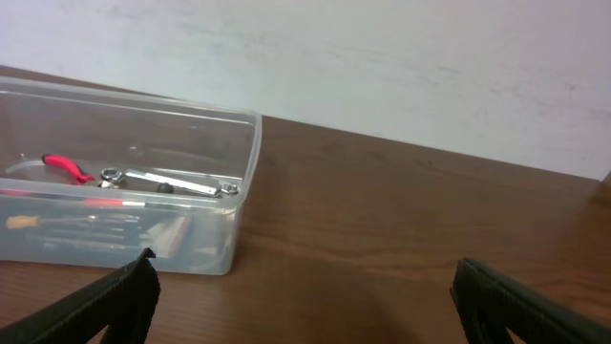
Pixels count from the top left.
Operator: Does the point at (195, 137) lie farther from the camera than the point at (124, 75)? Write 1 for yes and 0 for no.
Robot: 0
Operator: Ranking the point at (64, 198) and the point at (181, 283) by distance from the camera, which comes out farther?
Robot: The point at (181, 283) is more distant.
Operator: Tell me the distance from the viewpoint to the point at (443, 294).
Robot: Maybe 31.2 centimetres.
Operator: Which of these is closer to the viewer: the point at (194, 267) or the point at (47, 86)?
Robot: The point at (194, 267) is the nearer one.
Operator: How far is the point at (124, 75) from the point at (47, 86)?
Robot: It's about 27.1 centimetres.
